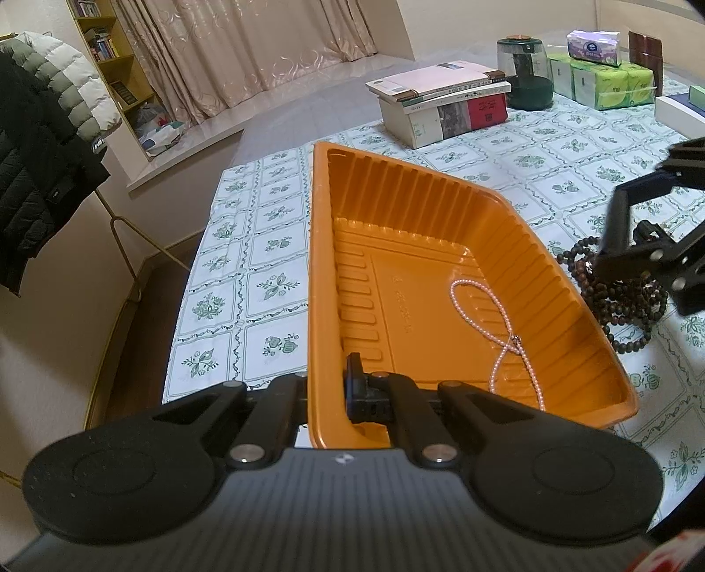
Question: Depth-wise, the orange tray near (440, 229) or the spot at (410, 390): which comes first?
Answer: The spot at (410, 390).

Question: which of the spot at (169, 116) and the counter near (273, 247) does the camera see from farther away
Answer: The spot at (169, 116).

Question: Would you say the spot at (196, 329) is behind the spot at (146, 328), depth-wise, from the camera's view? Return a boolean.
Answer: False

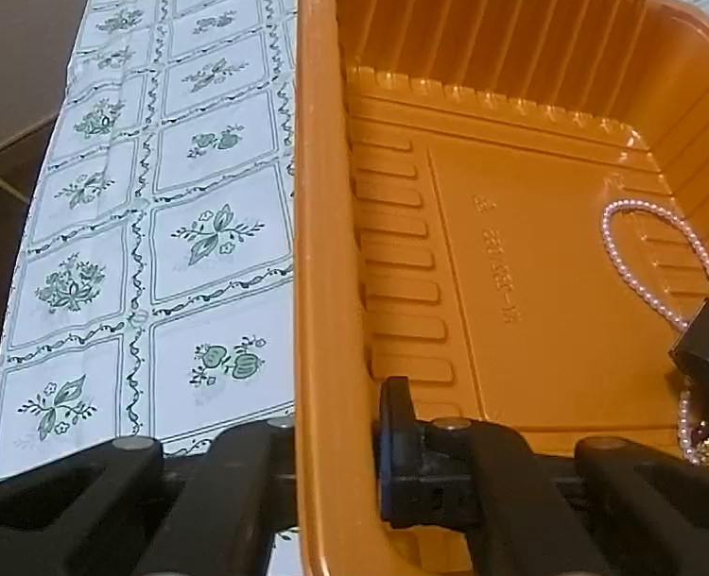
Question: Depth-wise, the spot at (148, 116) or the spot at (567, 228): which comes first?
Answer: The spot at (567, 228).

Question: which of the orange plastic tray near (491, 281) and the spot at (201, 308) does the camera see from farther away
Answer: The spot at (201, 308).

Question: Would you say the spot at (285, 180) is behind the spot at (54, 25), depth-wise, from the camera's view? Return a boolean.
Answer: False

